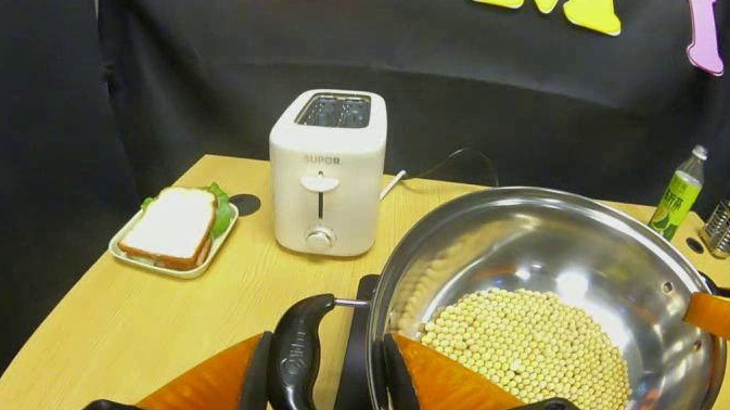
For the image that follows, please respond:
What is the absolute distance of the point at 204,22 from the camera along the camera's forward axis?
0.541 metres

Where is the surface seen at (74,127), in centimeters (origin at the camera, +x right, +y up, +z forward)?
(-57.8, 17.0, 49.7)

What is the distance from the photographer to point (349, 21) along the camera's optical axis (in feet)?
1.849

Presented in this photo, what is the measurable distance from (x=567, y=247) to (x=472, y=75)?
19.89 inches

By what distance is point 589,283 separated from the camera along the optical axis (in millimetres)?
239

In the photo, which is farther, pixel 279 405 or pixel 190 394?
pixel 279 405

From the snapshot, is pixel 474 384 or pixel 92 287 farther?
pixel 92 287

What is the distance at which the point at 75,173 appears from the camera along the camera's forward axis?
0.530m

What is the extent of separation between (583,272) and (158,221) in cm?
50.2

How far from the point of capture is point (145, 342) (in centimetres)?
29.4

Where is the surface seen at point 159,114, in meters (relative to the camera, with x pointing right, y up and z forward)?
(-0.459, 0.229, 0.658)

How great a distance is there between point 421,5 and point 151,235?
2.073 ft

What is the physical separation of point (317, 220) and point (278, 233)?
65 millimetres

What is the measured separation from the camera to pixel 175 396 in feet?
0.252

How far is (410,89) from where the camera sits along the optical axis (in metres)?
0.649

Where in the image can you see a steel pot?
(548, 305)

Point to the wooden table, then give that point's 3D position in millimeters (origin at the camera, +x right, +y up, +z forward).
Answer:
(148, 328), at (-239, -161, 311)

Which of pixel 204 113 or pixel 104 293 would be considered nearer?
pixel 104 293

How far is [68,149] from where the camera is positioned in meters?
0.498
